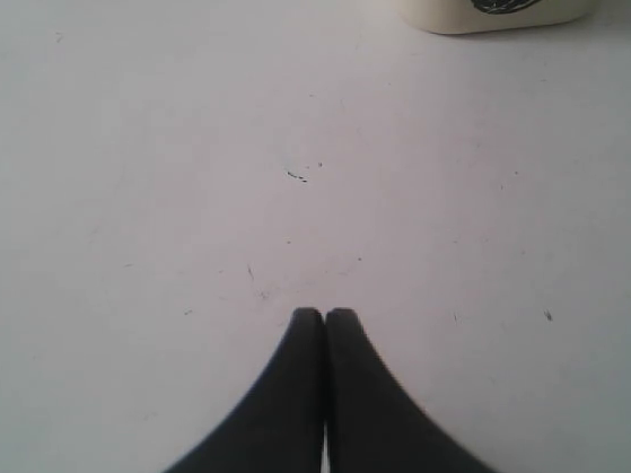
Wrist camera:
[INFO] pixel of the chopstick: no chopstick in view
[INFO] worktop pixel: (128, 124)
